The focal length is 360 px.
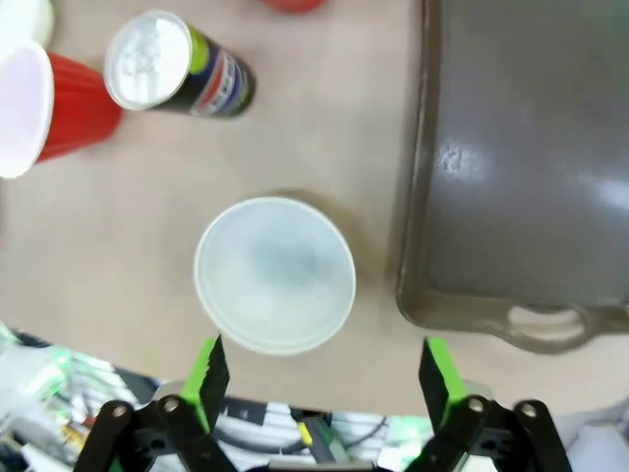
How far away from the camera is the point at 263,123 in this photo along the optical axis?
25.3cm

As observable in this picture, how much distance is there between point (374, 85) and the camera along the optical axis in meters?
0.238

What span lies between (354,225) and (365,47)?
134mm

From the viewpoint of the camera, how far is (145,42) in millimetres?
138

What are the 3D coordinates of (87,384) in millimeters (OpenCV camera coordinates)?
(-448, 273, 547)

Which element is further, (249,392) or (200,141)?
(249,392)

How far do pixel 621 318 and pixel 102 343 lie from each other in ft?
1.772

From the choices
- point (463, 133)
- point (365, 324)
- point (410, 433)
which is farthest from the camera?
point (410, 433)

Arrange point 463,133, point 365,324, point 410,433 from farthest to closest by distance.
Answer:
point 410,433
point 365,324
point 463,133

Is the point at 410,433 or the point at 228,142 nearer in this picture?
the point at 228,142

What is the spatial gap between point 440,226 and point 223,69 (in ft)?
0.610

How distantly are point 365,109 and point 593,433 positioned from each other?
2.037 metres

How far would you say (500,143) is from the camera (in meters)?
0.236

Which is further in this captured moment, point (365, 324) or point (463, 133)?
point (365, 324)

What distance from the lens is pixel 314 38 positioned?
23.2 cm

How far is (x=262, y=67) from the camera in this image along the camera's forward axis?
0.241 meters

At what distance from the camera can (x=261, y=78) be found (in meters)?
0.244

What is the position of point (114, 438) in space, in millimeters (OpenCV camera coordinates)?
(-57, 54, 76)

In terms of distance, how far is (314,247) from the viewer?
0.271 meters

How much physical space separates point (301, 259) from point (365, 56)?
16.1 cm

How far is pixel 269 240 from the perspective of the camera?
10.73 inches

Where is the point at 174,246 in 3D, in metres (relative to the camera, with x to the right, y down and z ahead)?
(-0.125, 0.002, 0.288)

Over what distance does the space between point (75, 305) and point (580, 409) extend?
22.89 inches
